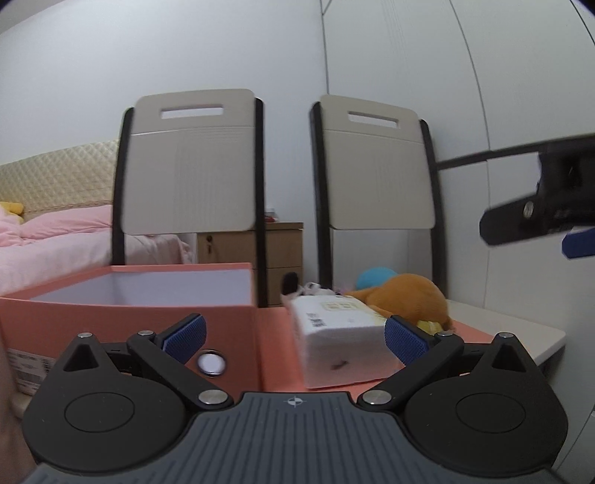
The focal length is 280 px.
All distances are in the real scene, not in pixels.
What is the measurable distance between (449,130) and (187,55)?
150.7 centimetres

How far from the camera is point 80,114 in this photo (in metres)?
1.144

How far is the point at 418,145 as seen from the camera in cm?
65.2

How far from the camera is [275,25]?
4.501ft

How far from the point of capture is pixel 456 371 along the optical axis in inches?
3.22

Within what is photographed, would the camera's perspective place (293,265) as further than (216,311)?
Yes

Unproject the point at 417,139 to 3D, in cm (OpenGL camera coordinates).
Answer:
(33.1, 29.4, -65.3)

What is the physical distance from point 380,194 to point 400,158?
0.120 m

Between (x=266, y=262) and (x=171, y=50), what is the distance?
62.05 inches

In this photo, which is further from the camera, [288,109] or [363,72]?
[288,109]

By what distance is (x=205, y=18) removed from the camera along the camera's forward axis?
4.185ft

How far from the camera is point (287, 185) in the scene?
57.85 inches

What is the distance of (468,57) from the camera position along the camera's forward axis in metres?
0.467

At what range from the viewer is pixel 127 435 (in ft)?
0.130

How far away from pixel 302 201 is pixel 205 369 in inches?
52.78

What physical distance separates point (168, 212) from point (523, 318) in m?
0.766

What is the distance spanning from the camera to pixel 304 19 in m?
1.401

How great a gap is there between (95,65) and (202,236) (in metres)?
1.484

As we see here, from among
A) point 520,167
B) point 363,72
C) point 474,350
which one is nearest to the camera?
point 474,350

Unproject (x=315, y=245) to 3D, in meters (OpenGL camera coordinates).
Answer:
(0.113, 0.018, -1.532)

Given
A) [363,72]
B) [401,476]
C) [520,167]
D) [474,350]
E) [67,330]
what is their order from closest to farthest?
[401,476] < [474,350] < [67,330] < [520,167] < [363,72]

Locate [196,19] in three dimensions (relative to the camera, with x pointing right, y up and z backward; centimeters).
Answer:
(-64.2, 149.4, -126.4)

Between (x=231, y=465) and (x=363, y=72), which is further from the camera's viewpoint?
(x=363, y=72)
